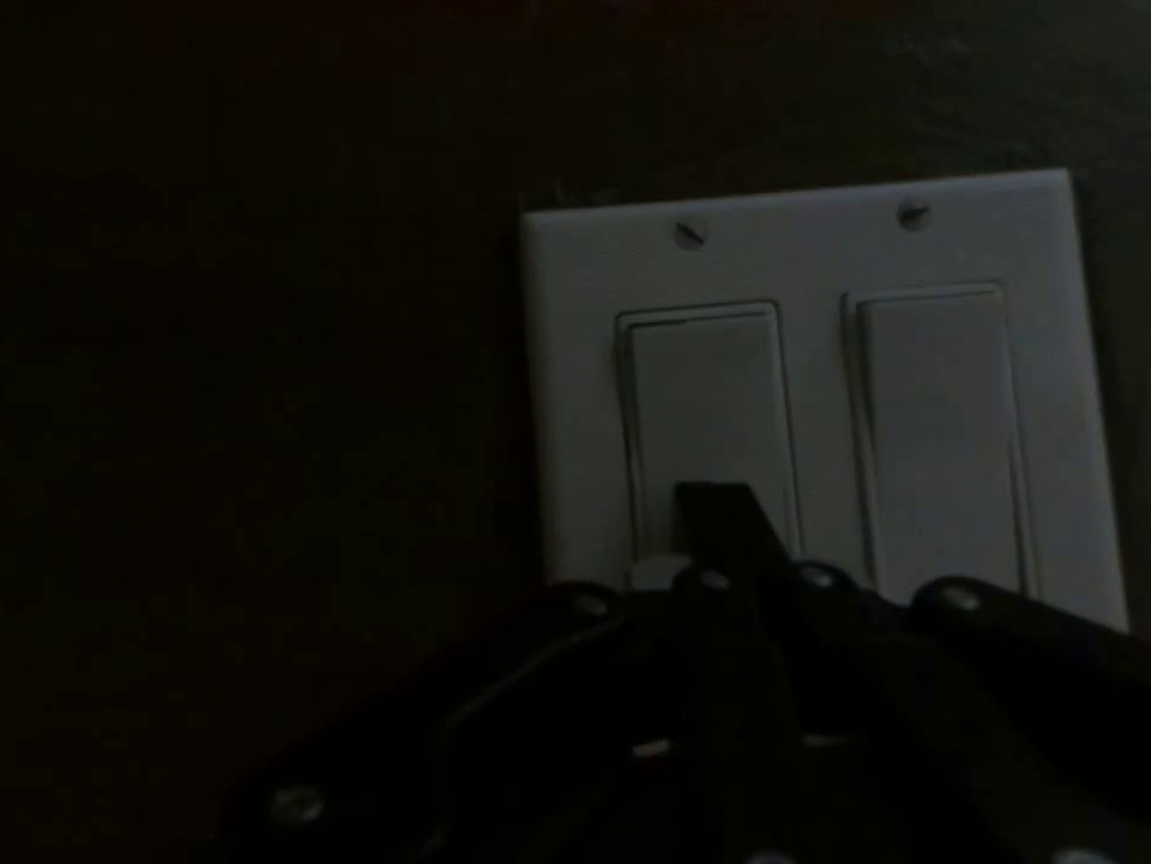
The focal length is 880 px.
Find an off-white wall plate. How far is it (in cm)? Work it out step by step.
Location: (576, 395)
Edge pixels: (538, 445), (1100, 397)
Apparent span = √((1100 - 538)² + (445 - 397)²) = 564 px
Physical span ≈ 11.2 cm
Distance from the camera = focal length × physical span / apparent span = 880 × 11.2 / 564 = 17.5 cm
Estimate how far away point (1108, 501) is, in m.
0.17
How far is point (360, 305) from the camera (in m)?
0.17
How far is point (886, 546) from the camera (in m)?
0.17
